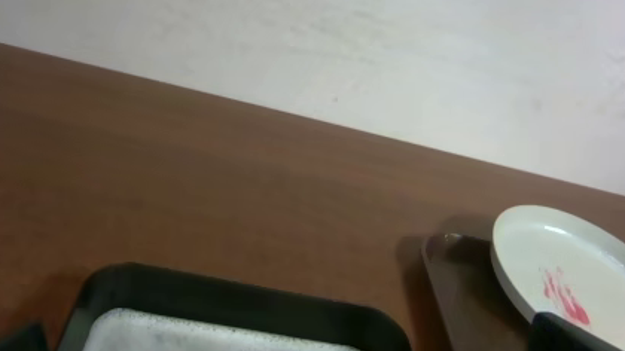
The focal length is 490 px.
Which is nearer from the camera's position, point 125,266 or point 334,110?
point 125,266

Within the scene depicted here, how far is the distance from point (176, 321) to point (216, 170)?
19.1cm

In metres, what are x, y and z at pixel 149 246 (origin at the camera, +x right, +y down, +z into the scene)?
(-0.118, 0.051, 0.343)

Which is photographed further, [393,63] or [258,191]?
[393,63]

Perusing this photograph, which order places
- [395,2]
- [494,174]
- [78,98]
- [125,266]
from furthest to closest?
[494,174] → [395,2] → [78,98] → [125,266]

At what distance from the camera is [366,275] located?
0.389 meters

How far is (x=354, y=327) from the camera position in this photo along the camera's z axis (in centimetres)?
31.0

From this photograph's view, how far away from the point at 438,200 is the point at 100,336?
1.234 feet

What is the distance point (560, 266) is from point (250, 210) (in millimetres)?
307

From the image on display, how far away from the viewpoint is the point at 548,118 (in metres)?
0.655

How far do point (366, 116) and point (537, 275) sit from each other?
0.286 meters

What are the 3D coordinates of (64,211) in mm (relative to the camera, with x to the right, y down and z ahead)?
(-181, 27, 344)

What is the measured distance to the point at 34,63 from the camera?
52.1 centimetres

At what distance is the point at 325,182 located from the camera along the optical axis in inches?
19.44

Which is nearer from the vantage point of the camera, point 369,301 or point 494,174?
point 369,301

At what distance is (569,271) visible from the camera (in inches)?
18.89

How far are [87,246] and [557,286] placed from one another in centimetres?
40.4

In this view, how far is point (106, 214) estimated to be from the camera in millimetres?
356

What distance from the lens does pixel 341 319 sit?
1.010 feet

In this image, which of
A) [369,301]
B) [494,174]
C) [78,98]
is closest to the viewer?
[369,301]

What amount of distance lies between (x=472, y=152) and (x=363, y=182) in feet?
0.757

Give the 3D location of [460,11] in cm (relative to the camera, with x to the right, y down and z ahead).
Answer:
(17.4, -19.4, 57.4)

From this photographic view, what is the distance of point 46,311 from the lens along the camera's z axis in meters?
0.273
